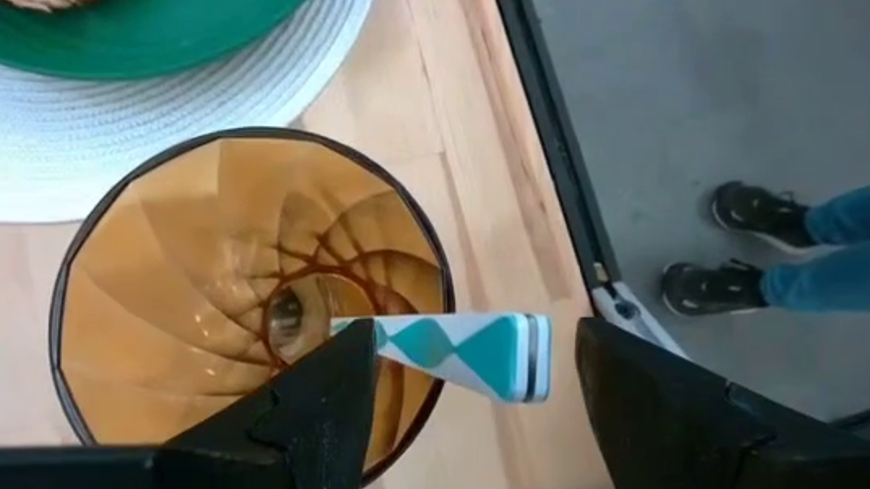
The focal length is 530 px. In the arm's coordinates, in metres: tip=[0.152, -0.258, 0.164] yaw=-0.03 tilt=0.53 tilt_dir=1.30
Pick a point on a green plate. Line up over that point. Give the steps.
Green plate: pixel (195, 4)
Where the gripper would land: (477, 343)
Error right in the image: about -0.116 m
Error up in the image: about 0.179 m
Image right, in the arm's axes = (cos(yaw), sin(yaw)) = (cos(-0.03), sin(-0.03)) = (1.000, -0.030)
Image up, in the arm's axes = (-sin(yaw), cos(yaw)) = (0.030, 1.000)
Move = error right * image right + error up * image up = -0.116 * (1.000, -0.030) + 0.179 * (0.030, 1.000) = (-0.111, 0.182) m
Target = tip + move = (0.152, -0.258) + (-0.111, 0.182) = (0.041, -0.076) m
Length of the move = sqrt((-0.111)^2 + 0.182^2) = 0.213 m
Lined up already (within 0.02 m)? 0.213 >= 0.02, so no
